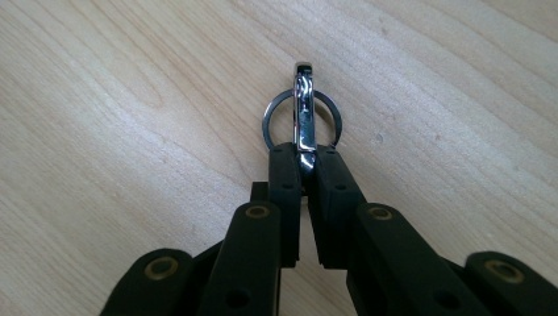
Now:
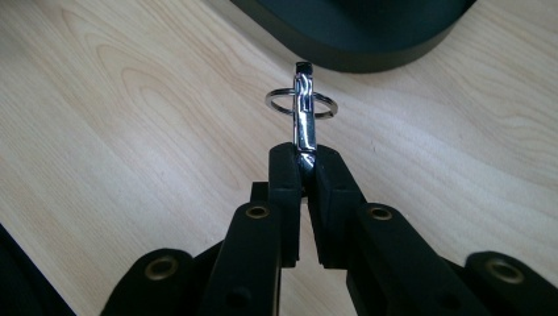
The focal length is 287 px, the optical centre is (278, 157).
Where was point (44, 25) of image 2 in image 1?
out of view
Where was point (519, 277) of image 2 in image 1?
on the gripper
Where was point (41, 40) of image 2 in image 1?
out of view
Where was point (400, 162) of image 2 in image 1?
[429, 52]
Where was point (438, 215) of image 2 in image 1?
[486, 137]
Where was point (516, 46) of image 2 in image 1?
out of view
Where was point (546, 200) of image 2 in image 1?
out of view
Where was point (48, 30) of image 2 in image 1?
out of view
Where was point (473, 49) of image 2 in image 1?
out of view
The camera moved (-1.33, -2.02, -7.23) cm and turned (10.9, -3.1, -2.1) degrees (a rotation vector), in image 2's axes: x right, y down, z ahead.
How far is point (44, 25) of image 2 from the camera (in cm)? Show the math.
Same point in image 1: out of view, so can't triangulate
Depth ≈ 22.2 cm
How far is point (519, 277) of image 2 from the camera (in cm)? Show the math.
Same point in image 1: it moves with the camera, so can't triangulate
Depth ≈ 5.5 cm
